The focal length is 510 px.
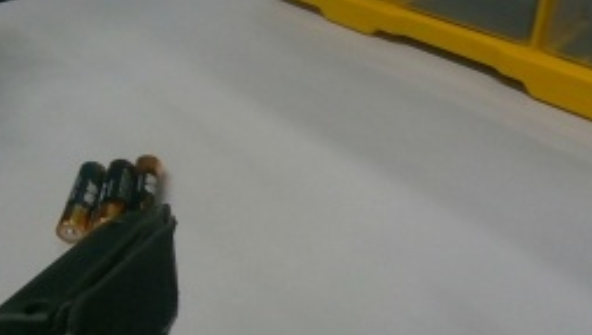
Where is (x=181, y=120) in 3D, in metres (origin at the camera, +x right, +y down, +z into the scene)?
(-0.072, -0.029, 0.335)

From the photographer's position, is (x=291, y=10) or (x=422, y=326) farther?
(x=291, y=10)

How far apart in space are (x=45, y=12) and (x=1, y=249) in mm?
321

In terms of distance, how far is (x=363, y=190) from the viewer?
0.27 metres

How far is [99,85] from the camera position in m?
0.38

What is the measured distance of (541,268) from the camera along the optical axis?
0.21 meters

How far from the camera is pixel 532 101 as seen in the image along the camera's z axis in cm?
31.7

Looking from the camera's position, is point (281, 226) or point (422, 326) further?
point (281, 226)

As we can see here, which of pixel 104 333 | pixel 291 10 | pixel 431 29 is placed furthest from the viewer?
pixel 291 10

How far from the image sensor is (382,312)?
204mm

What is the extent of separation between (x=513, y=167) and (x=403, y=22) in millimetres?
158

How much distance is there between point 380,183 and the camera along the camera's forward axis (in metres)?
0.27

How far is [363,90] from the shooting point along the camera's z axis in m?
0.35

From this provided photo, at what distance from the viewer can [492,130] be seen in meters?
0.30

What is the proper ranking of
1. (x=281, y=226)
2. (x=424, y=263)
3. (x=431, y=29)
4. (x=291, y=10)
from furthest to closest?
(x=291, y=10) → (x=431, y=29) → (x=281, y=226) → (x=424, y=263)

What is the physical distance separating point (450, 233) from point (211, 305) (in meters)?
0.11

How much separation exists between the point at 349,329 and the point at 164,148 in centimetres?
16.7

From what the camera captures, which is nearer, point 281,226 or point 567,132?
point 281,226

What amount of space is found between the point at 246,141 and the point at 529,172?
0.16 m

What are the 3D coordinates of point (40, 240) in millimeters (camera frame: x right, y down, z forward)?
(-125, 36, 258)

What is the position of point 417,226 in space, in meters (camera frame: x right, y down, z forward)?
(0.059, 0.028, 0.242)

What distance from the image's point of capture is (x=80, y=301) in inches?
2.58

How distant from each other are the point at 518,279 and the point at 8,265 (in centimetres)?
23.3
